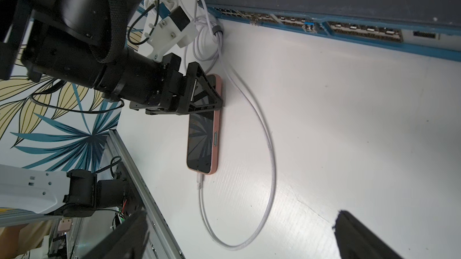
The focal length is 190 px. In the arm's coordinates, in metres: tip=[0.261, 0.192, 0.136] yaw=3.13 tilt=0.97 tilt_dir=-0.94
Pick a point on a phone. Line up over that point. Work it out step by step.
Phone: pixel (203, 140)
Where the gripper would land: (327, 194)
Offset right in the image ≈ -0.187 m
Offset up in the image ≈ 0.060 m
Image right, in the arm's axes = (cos(yaw), sin(yaw)) = (cos(3.13), sin(3.13)) = (-1.000, 0.012)
Image up, in the arm's axes = (-sin(yaw), cos(yaw)) = (-0.012, -1.000)
Move = offset right × image right + offset up × image up = -0.187 × (-1.000, 0.012) + 0.060 × (-0.012, -1.000) = (0.186, -0.062) m
New position = tip + move = (0.261, 0.192) + (0.186, -0.062) = (0.447, 0.130) m
Distance to move = √(0.186² + (-0.062)²) = 0.196 m
Lined up already (within 0.02 m)? 0.196 ≥ 0.02, so no
